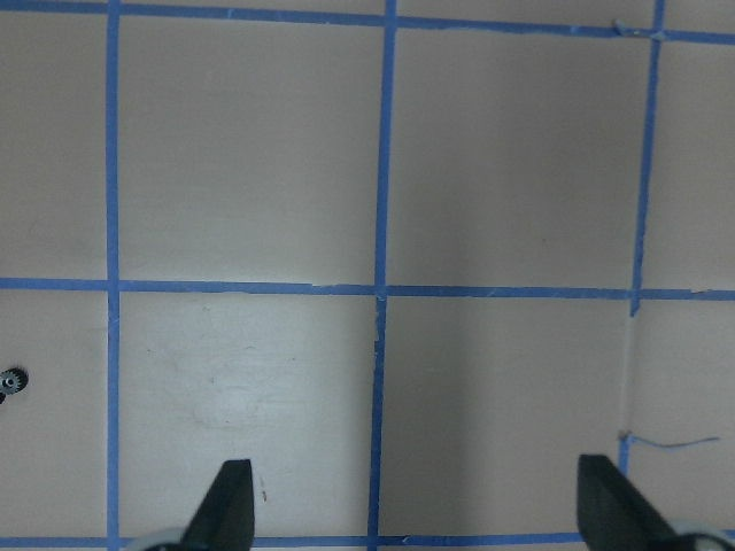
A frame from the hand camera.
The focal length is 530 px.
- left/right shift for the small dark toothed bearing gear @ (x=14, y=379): Left by 33 cm
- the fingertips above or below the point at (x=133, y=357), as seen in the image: Below
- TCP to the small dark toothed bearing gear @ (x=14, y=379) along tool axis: 30 cm
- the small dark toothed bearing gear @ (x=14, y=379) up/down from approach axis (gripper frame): Down by 7 cm
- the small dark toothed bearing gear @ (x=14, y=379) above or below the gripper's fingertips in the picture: Above
